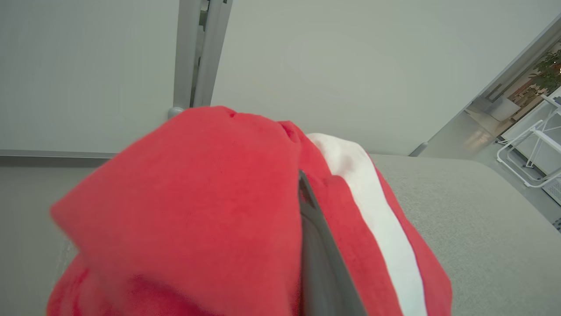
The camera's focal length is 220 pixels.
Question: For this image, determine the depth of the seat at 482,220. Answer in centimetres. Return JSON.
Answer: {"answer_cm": 34.2}

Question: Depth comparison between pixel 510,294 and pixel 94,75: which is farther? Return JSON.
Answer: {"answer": "pixel 94,75"}

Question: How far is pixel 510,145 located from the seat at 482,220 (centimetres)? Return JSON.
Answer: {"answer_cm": 290.7}

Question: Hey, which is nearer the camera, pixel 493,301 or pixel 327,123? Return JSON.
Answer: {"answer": "pixel 493,301"}

